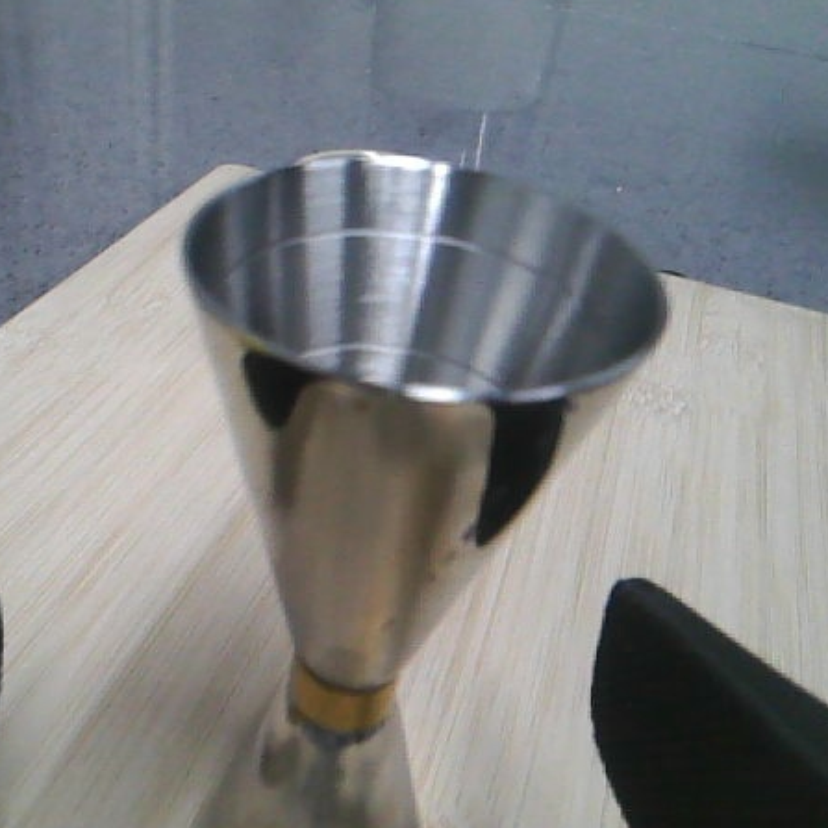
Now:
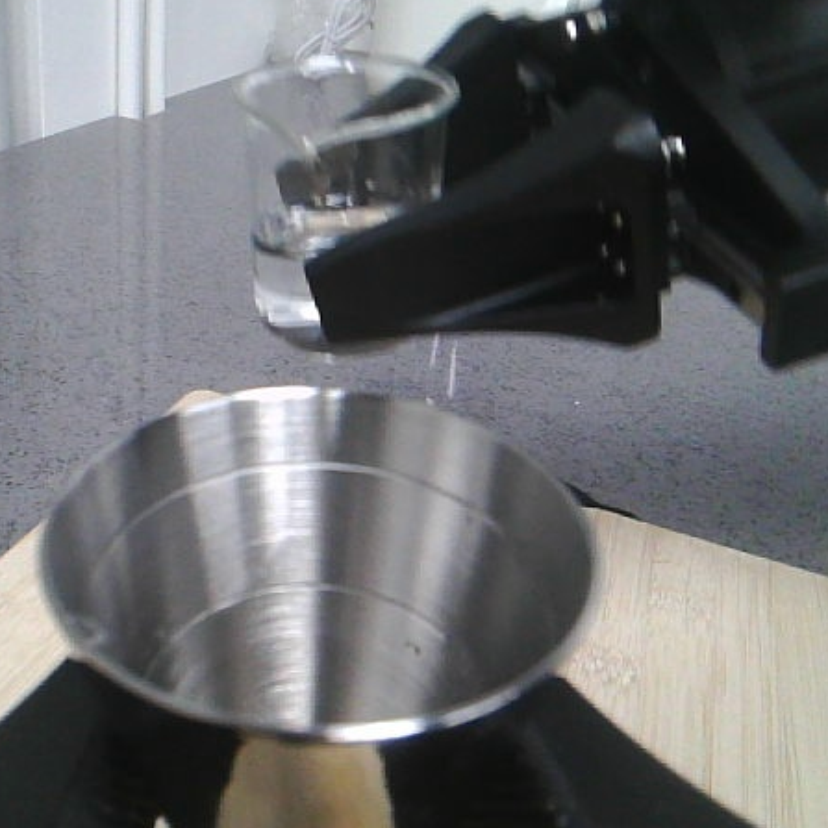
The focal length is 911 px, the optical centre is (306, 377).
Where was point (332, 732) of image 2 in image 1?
moved
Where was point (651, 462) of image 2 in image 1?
[697, 240]
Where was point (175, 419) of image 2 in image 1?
moved
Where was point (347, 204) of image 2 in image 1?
out of view
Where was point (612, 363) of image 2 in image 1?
[654, 155]
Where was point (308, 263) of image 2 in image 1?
moved
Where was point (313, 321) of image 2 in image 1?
moved
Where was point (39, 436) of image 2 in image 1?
[65, 211]
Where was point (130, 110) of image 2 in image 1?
out of view
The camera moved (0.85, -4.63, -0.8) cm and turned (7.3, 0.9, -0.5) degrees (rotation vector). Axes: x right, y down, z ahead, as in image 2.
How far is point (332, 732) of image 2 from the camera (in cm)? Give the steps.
In image 1: it moved, so can't triangulate
Depth by eye ≈ 7.0 cm
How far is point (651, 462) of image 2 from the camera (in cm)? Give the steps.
In image 1: (697, 240)
Lens distortion: small
Corrected for the turn = (697, 240) rotated by (-7.3, -0.9, 0.5) degrees = (677, 361)
Disparity in y = 361 − 462 = -101 px
Pixels from centre = 361 − 377 = -16 px
Depth = (focal length × move down − pixels from centre × move ahead) ÷ disparity = (911 × (-4.63) − (-16) × (-0.8)) ÷ (-101) = (-4217.93 − 12.8) ÷ (-101) = -4230.73 ÷ (-101) = 41.9 cm
